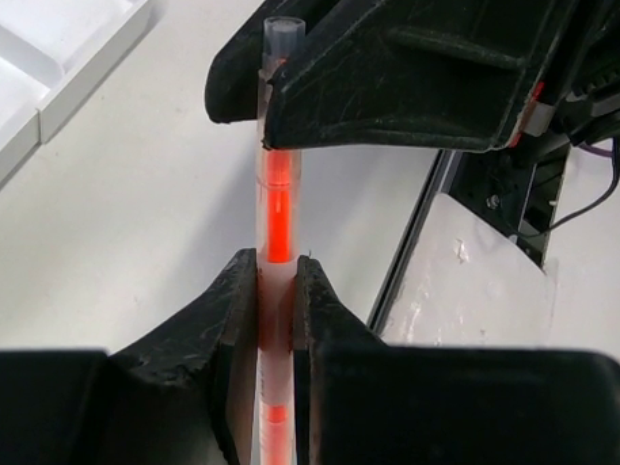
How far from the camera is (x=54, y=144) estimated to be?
1.084 ft

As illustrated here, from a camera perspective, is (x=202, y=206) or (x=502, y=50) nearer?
(x=502, y=50)

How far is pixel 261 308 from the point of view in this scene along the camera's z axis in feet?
0.435

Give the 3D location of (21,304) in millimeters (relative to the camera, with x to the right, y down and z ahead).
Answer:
(-162, 40, 295)

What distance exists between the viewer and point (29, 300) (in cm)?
29.8

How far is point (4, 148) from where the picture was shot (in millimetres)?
289

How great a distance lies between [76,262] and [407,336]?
23.2cm

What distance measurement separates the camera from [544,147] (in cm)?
45.7

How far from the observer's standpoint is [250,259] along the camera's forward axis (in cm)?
13.6

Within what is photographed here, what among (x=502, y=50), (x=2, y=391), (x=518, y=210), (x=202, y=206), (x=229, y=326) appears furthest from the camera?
(x=518, y=210)

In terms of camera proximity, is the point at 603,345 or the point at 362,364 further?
the point at 603,345

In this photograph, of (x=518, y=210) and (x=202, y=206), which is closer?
(x=202, y=206)

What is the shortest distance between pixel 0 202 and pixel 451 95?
276mm

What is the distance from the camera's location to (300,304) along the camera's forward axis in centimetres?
10.9

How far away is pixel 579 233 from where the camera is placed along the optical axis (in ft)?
1.693

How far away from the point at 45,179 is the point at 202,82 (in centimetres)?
13.4

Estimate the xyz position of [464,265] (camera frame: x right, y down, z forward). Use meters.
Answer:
(0.126, 0.026, 0.437)

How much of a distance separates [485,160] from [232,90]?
16.08 inches

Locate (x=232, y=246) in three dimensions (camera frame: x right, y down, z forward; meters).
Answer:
(-0.052, 0.009, 0.361)

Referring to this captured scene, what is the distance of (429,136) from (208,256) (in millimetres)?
237

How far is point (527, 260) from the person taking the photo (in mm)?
469

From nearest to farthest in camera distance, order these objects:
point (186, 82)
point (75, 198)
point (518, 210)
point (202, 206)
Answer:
point (75, 198) → point (202, 206) → point (186, 82) → point (518, 210)

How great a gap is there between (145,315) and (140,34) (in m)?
0.203
